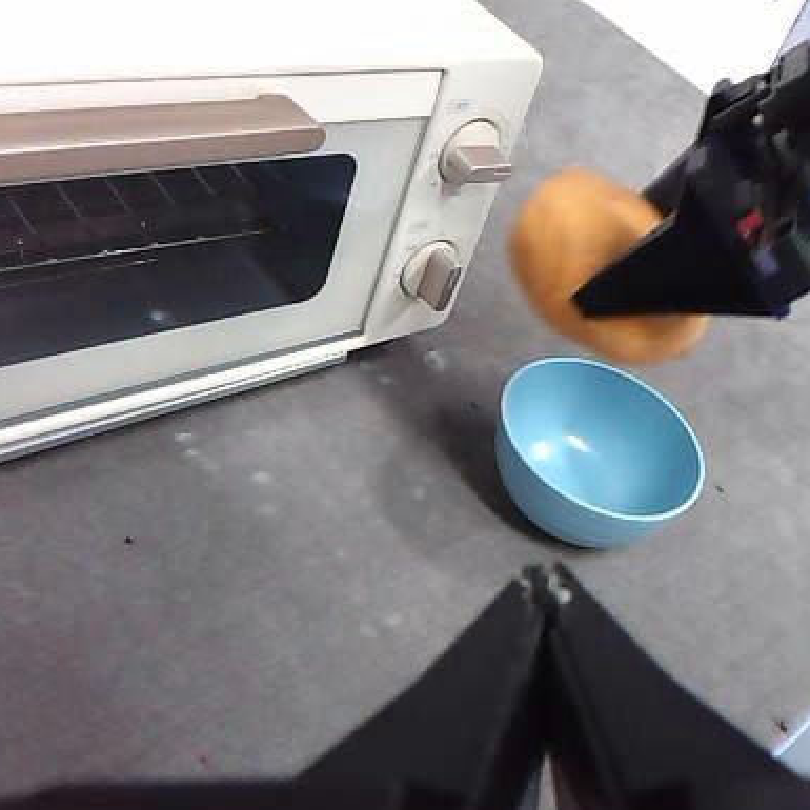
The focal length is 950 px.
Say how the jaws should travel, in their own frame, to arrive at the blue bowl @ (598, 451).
0.031 m to the right, 0.154 m down, 0.414 m forward
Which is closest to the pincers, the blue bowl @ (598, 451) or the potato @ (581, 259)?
potato
